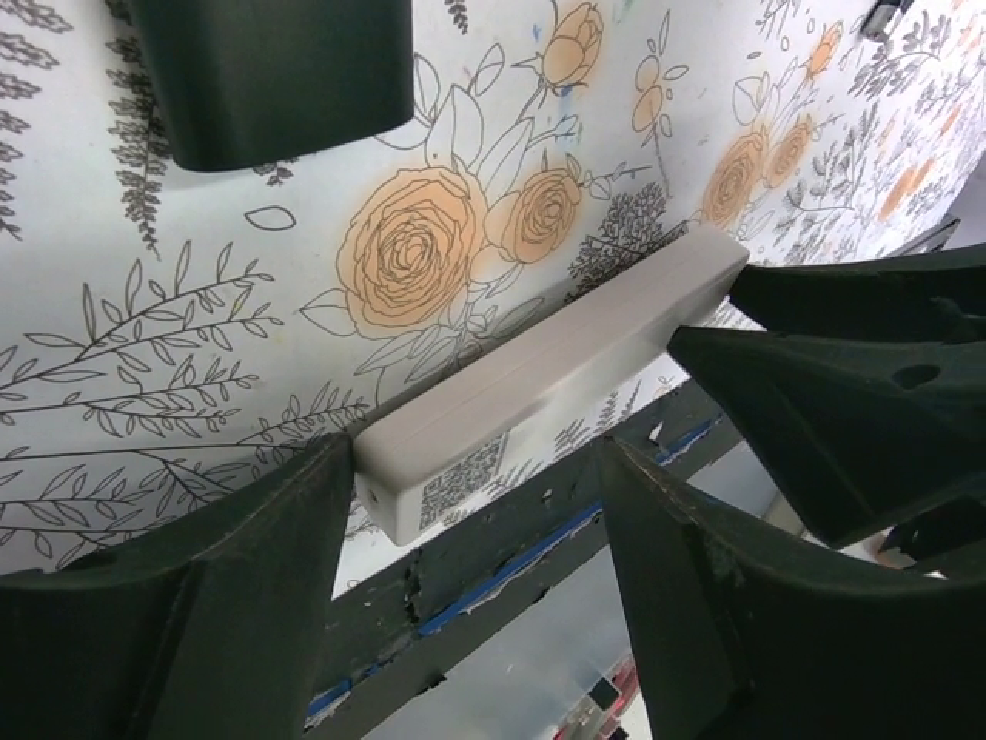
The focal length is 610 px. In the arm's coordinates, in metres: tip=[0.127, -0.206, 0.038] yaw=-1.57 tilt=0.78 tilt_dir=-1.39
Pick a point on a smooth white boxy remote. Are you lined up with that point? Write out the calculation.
Smooth white boxy remote: at (495, 415)
Going straight down, the gripper lands at: (475, 448)
Error right in the image ~ 0.008 m
Error up in the image ~ 0.006 m
Image right, in the arm's axes = (cos(yaw), sin(yaw)) = (cos(-1.57), sin(-1.57)) = (0.001, -1.000)
Image up, in the arm's axes = (-sin(yaw), cos(yaw)) = (1.000, 0.001)
Move = error right * image right + error up * image up = 0.008 * (0.001, -1.000) + 0.006 * (1.000, 0.001) = (0.006, -0.008) m
New position = tip + move = (0.127, -0.206) + (0.006, -0.008) = (0.133, -0.214) m
Length of the move = sqrt(0.006**2 + (-0.008)**2) = 0.010 m
Lined up (within 0.02 m)? 0.010 < 0.02, so yes
